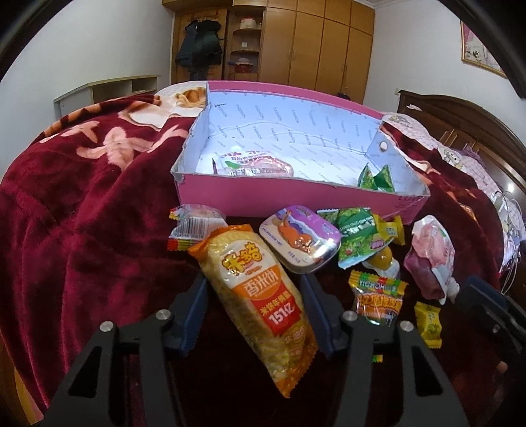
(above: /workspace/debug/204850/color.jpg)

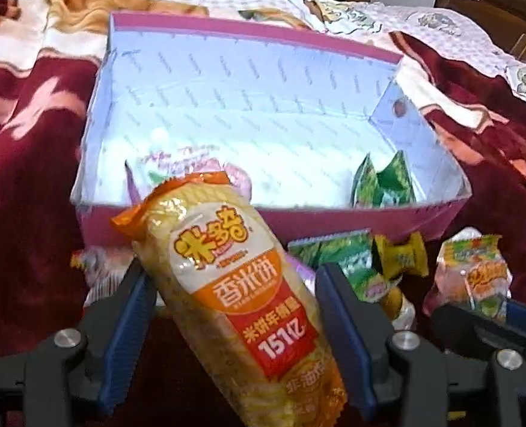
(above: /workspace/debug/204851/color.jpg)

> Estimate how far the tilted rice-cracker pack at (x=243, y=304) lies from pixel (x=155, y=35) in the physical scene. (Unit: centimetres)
My estimate is 24.6cm.
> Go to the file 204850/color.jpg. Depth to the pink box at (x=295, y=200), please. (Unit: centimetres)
Looks like 16.6cm.
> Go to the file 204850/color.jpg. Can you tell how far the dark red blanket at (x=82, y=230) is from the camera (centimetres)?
It's roughly 12.0cm from the lens.
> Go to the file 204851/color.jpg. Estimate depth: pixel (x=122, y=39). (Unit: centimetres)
Around 25.7cm.
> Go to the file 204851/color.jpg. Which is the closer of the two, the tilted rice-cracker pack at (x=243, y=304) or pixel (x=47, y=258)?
Pretty sure it's the tilted rice-cracker pack at (x=243, y=304).
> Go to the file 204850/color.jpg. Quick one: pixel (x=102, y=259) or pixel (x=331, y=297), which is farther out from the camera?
Pixel (x=102, y=259), it's more distant.
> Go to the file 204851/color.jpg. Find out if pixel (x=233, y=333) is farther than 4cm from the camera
Yes.
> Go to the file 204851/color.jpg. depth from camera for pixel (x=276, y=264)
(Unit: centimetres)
Somewhere near 11.4cm.
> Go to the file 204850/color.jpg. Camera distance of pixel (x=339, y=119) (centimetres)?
The depth is 25.9cm.
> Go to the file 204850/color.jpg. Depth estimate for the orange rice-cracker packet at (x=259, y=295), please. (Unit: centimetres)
Estimated at 9.7cm.
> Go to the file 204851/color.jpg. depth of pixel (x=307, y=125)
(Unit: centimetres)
Roughly 34.8cm from the viewpoint.
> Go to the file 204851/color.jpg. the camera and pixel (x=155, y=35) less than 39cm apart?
Yes.
